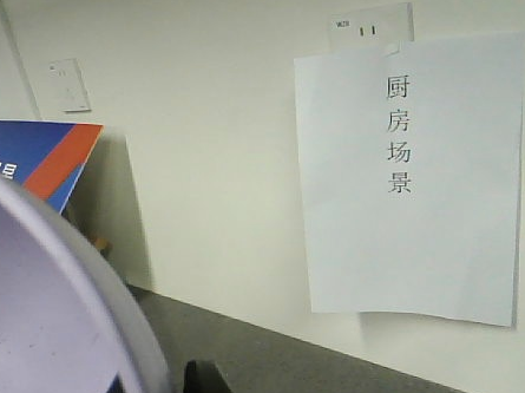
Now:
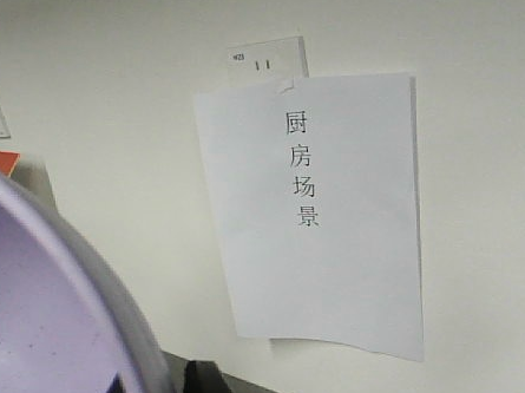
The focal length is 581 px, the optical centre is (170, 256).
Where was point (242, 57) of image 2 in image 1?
[346, 23]
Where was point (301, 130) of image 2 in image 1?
[402, 94]
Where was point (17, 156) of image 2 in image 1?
[100, 128]
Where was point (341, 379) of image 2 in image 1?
[422, 341]
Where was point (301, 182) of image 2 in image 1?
[396, 147]
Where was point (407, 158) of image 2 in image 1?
[512, 119]
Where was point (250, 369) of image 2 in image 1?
[325, 335]
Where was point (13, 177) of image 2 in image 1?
[90, 151]
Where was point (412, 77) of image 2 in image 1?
out of view
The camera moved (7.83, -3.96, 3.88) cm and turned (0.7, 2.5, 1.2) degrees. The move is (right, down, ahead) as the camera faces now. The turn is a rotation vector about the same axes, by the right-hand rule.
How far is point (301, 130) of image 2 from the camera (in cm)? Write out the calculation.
Match in image 1: (402, 94)
Lens distortion: small
Corrected for the turn = (402, 94) rotated by (-0.7, -2.5, -1.2) degrees = (369, 100)
Parallax in x = 369 - 301 = 68 px
Pixels from centre = 369 - 170 = 199 px
Depth = (focal length * move right - pixels from centre * move ahead) / parallax = (581 * 7.83 - 199 * 3.88) / 68 = (4549.23 - 772.12) / 68 = 3777.11 / 68 = 55.5 cm
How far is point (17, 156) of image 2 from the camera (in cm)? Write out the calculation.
Match in image 1: (100, 128)
Lens distortion: small
Corrected for the turn = (100, 128) rotated by (-0.7, -2.5, -1.2) degrees = (72, 136)
Parallax in x = 72 - 17 = 55 px
Pixels from centre = 72 - 170 = -98 px
Depth = (focal length * move right - pixels from centre * move ahead) / parallax = (581 * 7.83 - (-98) * 3.88) / 55 = (4549.23 - (-380.24)) / 55 = 4929.47 / 55 = 89.6 cm
